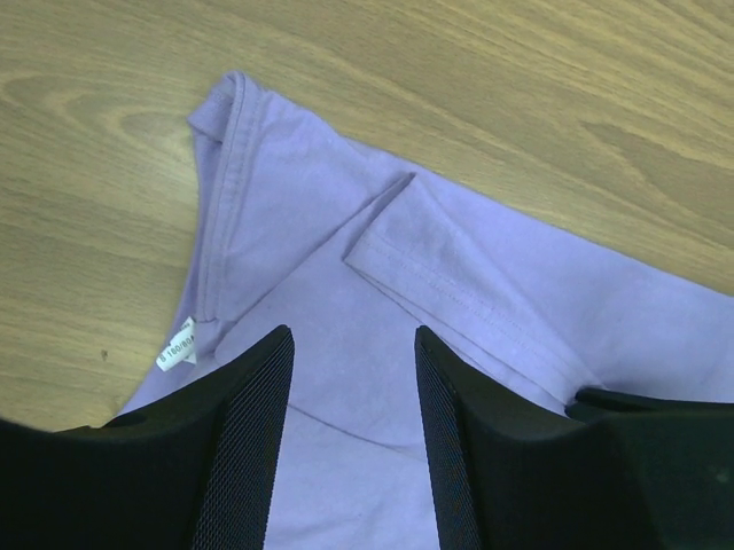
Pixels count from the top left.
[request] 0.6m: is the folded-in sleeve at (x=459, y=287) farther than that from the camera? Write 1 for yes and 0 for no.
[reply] 0
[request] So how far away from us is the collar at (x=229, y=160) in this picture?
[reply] The collar at (x=229, y=160) sits about 20.0cm away.
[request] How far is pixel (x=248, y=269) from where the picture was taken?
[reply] 21.4cm.
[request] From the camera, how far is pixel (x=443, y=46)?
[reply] That's 21.8cm.
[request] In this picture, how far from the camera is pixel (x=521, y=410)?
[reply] Its depth is about 7.9cm.
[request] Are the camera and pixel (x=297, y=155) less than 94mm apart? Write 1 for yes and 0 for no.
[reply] 0
